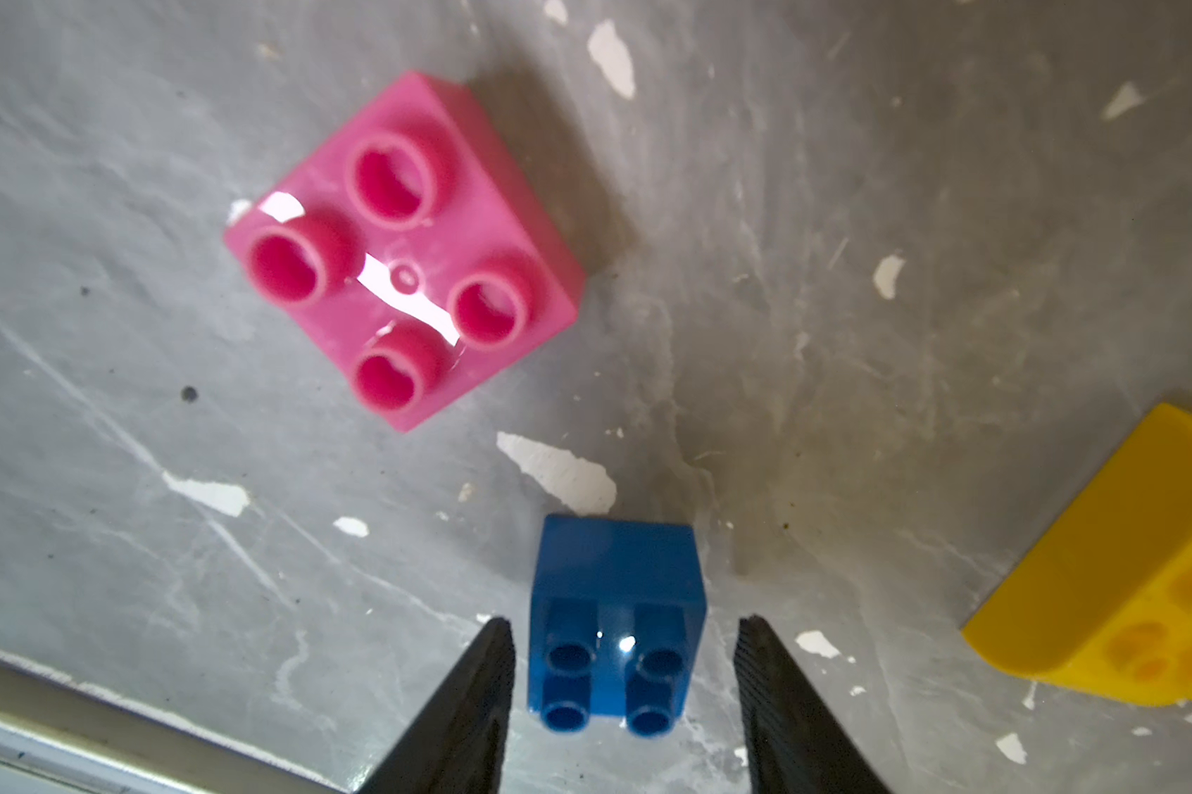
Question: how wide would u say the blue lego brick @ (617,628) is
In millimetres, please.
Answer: Best guess: 32 millimetres.

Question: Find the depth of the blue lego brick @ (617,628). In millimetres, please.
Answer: 89 millimetres.

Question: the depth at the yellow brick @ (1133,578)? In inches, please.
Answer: The depth is 3.6 inches.

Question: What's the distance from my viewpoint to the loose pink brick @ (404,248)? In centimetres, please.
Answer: About 6.0 centimetres from the camera.

